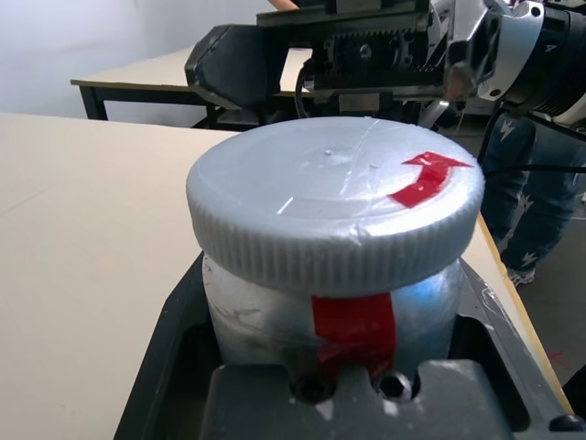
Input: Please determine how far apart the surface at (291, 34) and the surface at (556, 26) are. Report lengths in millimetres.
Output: 174 mm.
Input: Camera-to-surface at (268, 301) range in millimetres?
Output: 69 mm.
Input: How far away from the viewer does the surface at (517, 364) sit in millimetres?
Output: 69 mm.
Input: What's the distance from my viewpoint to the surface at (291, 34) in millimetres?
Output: 190 mm.
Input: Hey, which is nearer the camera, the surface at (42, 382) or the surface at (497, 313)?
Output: The surface at (497, 313).
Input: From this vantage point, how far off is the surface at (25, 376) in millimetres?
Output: 242 mm.
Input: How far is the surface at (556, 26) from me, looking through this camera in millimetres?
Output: 227 mm.
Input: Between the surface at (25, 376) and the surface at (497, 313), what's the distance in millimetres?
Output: 293 mm.
